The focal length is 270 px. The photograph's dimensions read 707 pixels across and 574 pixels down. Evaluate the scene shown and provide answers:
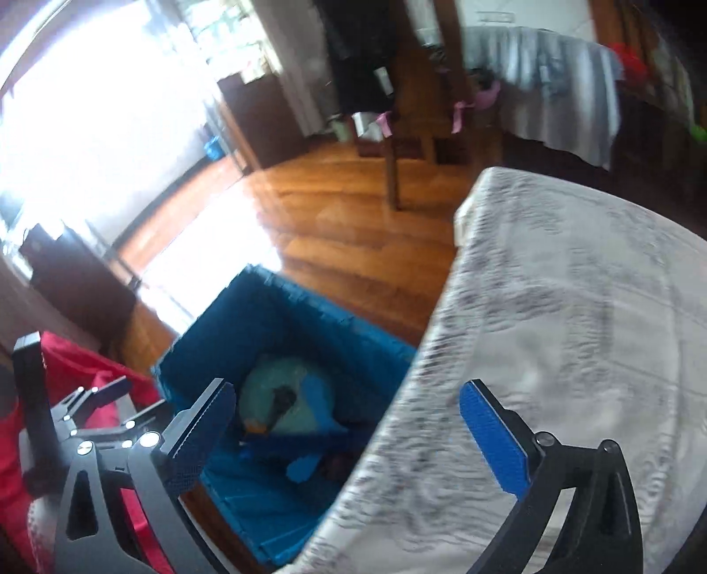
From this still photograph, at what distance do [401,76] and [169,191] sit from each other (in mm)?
3817

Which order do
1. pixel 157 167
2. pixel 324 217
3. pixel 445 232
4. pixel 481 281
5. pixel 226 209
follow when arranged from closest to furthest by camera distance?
pixel 481 281, pixel 445 232, pixel 324 217, pixel 226 209, pixel 157 167

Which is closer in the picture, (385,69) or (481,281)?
(481,281)

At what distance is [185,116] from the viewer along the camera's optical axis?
2.745 metres

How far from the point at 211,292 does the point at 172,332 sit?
0.287 meters

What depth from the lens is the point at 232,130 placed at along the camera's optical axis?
1781 mm

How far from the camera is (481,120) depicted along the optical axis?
665mm

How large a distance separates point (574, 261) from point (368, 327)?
0.319 metres

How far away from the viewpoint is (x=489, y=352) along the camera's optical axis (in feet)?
0.626

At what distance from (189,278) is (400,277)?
1186 millimetres

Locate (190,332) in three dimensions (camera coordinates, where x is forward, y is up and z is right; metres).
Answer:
(0.618, -0.080, -0.408)

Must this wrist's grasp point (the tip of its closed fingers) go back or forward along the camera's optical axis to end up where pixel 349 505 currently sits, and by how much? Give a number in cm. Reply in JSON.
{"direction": "forward", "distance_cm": 2.4}

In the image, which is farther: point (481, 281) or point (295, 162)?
point (295, 162)

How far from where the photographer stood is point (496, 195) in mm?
297

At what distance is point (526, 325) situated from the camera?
192 mm

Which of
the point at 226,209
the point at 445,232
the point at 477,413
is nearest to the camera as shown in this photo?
the point at 477,413

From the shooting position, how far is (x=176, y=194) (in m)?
2.921

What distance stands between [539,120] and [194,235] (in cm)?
217.5

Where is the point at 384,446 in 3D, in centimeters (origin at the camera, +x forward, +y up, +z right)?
(17.5, -10.4, 2.6)

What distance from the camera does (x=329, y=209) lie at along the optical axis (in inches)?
49.84

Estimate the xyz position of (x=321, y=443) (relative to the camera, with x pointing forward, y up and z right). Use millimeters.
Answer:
(552, -317, -61)

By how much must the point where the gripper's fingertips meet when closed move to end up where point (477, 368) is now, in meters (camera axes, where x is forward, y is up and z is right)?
(0.058, -0.014, 0.097)

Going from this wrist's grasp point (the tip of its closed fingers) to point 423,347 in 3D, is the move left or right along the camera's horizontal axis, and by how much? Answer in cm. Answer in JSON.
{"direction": "right", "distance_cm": 6.0}

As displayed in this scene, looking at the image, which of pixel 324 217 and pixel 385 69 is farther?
pixel 324 217

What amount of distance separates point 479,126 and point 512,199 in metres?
0.611

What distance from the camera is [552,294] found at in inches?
7.76

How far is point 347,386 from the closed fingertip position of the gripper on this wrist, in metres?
0.572
